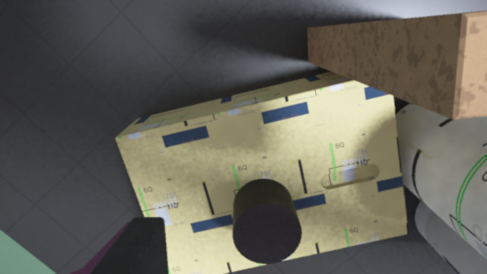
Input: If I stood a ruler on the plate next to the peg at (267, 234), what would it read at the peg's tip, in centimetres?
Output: 3.1 centimeters
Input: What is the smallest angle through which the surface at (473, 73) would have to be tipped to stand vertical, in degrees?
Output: 90 degrees
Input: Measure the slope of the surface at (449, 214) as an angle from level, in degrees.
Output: 90 degrees
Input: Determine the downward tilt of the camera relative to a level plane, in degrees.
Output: 73 degrees
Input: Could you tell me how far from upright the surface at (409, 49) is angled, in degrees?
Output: 0 degrees
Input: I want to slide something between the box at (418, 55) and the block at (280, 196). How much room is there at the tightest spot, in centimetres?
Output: 0.5 centimeters
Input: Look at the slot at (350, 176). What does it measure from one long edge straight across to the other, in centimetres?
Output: 1.0 centimeters
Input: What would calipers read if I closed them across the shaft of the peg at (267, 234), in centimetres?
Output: 3.7 centimeters
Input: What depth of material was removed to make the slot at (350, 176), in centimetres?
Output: 0.4 centimeters
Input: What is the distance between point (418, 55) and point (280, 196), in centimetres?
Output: 11.3 centimeters
